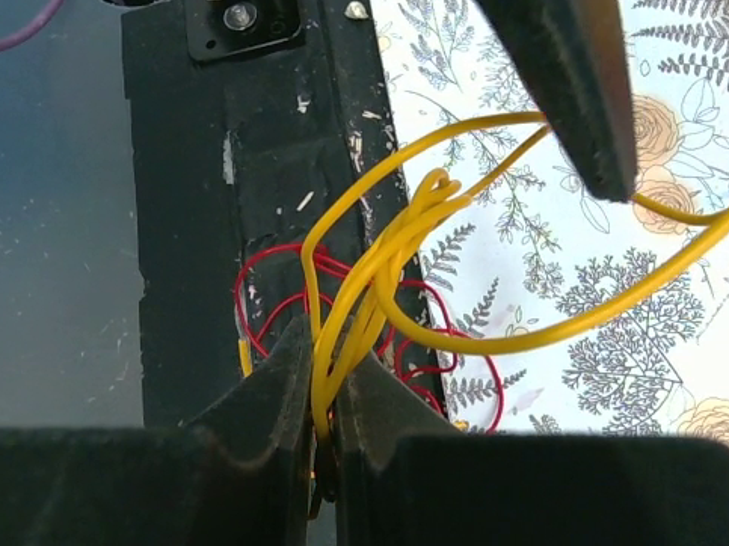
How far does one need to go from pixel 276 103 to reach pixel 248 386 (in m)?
0.260

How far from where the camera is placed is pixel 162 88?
0.336 metres

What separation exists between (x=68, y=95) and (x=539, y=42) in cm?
35.4

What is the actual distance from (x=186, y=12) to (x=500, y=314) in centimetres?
25.4

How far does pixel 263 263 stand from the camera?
0.984 feet

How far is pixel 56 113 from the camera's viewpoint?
342 mm

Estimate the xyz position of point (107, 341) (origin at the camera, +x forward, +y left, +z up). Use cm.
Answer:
(29.6, 13.1, -3.5)

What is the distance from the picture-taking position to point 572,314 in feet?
0.890

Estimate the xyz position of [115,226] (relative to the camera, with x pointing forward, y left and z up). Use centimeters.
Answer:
(31.4, 13.6, 2.5)

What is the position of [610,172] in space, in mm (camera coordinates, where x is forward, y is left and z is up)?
(79, -32, 13)

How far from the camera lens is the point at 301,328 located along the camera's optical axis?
129mm

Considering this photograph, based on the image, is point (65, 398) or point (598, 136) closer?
point (598, 136)

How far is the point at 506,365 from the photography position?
10.60 inches

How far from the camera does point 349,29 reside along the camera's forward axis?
339 millimetres

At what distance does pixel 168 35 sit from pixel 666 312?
1.011 ft

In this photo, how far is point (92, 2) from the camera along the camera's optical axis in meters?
0.362

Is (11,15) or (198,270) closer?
(198,270)

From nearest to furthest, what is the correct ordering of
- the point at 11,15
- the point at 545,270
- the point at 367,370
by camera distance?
the point at 367,370 < the point at 545,270 < the point at 11,15

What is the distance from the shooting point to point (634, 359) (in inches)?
10.36

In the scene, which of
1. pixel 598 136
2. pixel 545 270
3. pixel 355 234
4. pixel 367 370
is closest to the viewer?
pixel 598 136

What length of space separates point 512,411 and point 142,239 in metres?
0.204

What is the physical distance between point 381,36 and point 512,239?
136 millimetres

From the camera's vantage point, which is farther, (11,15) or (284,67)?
(11,15)
